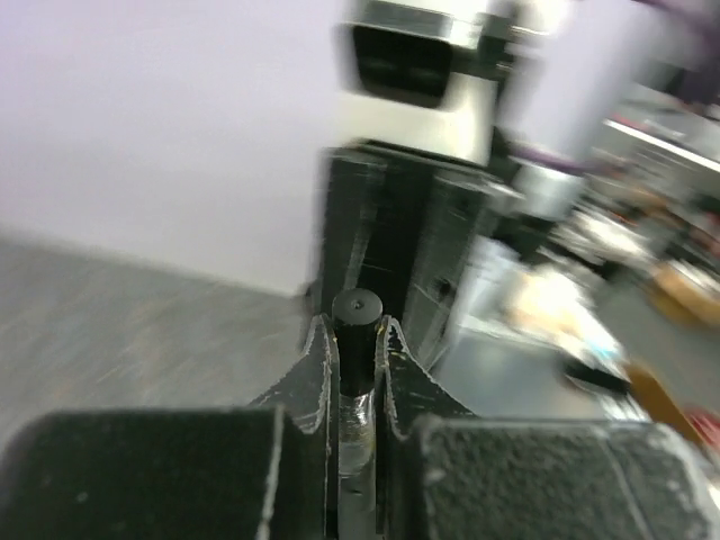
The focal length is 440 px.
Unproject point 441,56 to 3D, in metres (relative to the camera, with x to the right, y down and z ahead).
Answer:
(0.024, -0.068, 0.139)

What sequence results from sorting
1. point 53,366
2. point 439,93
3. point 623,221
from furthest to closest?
point 623,221
point 53,366
point 439,93

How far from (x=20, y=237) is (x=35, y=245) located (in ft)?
0.10

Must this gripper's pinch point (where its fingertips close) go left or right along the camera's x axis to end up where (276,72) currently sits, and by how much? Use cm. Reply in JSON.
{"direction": "left", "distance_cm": 12.6}

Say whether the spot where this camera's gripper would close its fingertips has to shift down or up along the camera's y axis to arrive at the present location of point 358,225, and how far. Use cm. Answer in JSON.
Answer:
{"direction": "up", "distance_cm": 3.5}

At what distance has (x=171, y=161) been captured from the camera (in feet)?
2.26

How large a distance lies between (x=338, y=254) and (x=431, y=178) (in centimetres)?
4.5

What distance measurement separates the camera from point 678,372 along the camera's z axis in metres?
2.28

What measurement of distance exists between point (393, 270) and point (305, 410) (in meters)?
0.10

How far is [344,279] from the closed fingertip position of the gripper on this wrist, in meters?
0.02

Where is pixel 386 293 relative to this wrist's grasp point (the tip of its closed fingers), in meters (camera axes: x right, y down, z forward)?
(0.010, -0.010, 0.030)

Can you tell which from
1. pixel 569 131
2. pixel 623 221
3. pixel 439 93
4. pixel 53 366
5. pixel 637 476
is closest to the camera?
pixel 637 476

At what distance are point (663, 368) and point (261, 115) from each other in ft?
8.06

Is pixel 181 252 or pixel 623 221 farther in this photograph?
pixel 623 221

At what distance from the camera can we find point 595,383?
0.85 metres

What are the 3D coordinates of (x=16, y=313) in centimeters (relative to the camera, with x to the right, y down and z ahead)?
(-50.7, 6.1, 63.1)

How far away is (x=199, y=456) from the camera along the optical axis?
32 millimetres

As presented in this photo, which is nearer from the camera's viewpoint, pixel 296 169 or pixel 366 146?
pixel 366 146

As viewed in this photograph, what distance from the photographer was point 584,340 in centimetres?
91.9

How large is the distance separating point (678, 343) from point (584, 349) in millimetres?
2102

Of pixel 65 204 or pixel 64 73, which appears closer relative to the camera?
pixel 64 73

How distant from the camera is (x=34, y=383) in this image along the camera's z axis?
56.1 cm

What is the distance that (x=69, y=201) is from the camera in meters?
0.72

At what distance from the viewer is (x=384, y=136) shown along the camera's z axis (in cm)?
17.4

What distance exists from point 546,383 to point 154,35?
0.84 metres

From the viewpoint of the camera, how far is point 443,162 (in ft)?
0.56

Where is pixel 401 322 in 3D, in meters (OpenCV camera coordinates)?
(0.013, 0.019, 0.169)
